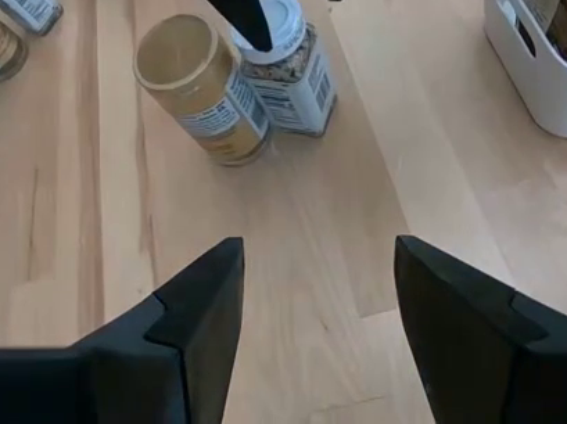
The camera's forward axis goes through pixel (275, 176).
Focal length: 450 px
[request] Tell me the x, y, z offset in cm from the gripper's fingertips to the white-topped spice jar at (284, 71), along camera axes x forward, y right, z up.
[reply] (16.6, -0.5, 8.3)
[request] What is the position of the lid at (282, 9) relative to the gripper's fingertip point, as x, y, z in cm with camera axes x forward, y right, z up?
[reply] (15.5, -0.7, 11.8)
